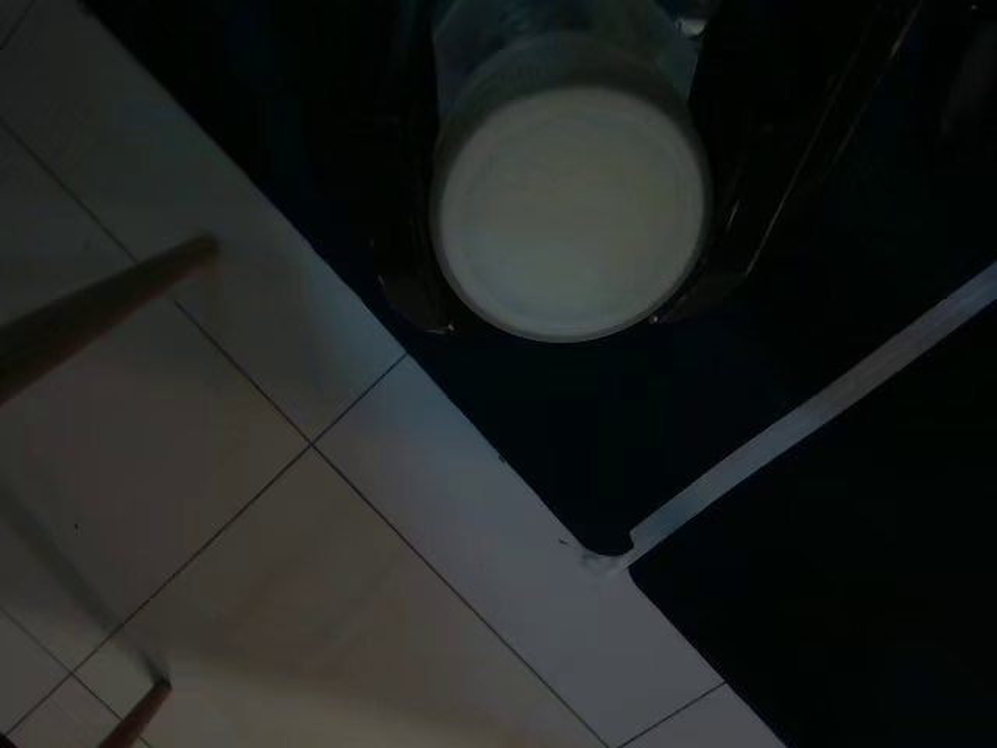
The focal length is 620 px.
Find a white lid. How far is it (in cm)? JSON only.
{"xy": [572, 206], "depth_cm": 7.3}
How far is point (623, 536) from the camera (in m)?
0.804
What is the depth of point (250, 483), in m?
0.875
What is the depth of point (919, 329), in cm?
68.3
